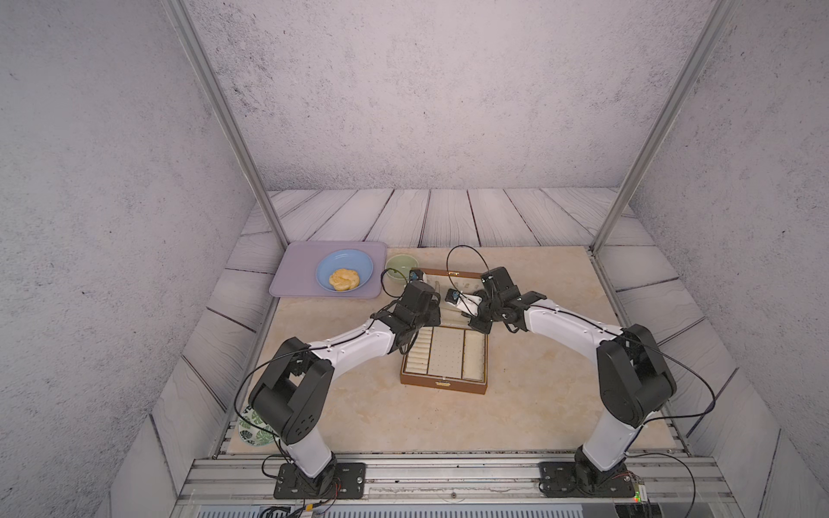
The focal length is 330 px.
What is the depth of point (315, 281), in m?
1.10
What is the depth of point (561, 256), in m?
1.22
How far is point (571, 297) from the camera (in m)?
1.09
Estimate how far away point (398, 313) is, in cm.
71.1
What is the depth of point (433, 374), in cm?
85.4
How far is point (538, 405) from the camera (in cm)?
86.3
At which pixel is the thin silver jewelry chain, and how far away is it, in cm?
(358, 383), 90.3 cm
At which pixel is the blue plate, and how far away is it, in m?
(341, 258), 1.190 m
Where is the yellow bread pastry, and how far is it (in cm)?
(343, 279), 109.6 cm
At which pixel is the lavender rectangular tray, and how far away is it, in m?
(303, 257), 1.208 m
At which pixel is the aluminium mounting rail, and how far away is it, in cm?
(495, 479), 75.8 cm
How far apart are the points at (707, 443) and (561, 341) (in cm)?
56.6
